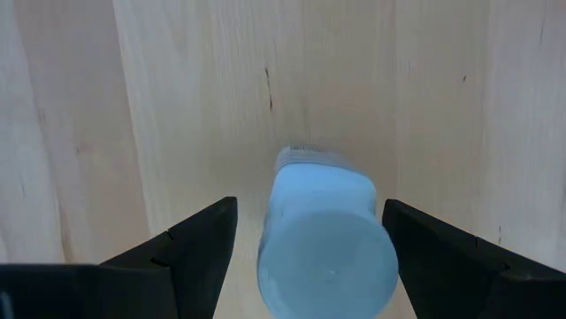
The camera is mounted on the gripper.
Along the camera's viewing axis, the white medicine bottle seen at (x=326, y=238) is 2.9 in out.
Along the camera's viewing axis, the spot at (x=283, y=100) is 5.9 in out.
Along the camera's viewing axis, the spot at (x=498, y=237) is 6.5 in out.
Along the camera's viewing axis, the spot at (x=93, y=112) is 5.9 in out.
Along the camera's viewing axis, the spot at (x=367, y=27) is 5.7 in out.
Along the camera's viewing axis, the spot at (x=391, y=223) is 3.9 in out.
